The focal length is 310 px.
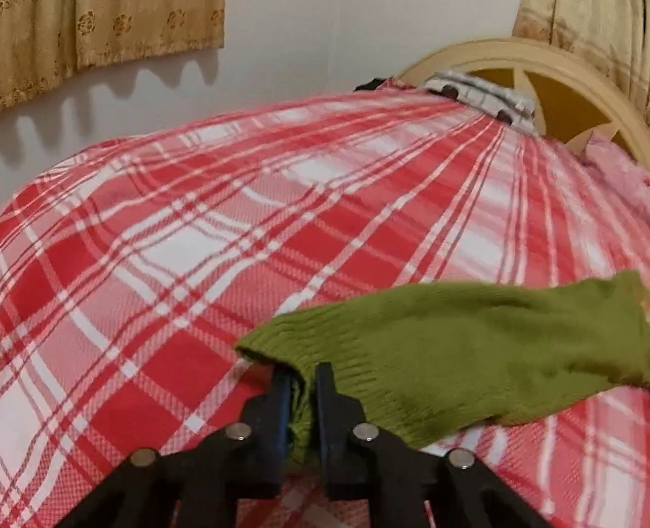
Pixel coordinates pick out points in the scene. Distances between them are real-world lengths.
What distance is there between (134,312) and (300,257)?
0.104 meters

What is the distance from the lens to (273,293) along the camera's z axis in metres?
0.167

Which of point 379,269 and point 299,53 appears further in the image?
point 299,53

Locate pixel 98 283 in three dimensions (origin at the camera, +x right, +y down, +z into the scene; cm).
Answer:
(-13.4, 0.8, 14.8)

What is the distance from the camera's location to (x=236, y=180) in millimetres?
252

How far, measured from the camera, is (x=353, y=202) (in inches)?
9.99

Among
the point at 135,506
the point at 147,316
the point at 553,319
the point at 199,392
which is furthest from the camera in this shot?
the point at 553,319

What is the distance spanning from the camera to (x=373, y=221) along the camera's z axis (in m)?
0.237

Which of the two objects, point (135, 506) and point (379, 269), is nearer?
point (135, 506)

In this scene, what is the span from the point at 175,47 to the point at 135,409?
1255 mm

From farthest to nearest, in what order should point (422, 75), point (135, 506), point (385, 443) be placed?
point (422, 75) → point (385, 443) → point (135, 506)

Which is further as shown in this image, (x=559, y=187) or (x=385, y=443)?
(x=559, y=187)

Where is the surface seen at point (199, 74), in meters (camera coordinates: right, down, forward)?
(-0.511, -0.830, 1.065)

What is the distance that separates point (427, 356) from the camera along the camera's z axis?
140 millimetres

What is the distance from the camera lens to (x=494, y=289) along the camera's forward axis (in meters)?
0.173

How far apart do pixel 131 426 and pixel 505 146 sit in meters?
0.868

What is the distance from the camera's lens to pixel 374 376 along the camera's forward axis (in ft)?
0.423

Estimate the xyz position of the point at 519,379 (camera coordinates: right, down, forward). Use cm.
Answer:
(10.8, 5.9, 13.7)

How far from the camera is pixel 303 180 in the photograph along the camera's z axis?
26.9 cm

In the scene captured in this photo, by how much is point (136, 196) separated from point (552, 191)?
24.27 inches

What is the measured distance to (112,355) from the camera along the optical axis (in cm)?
12.0

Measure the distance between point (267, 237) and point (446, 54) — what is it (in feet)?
5.812

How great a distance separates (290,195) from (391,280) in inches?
4.38
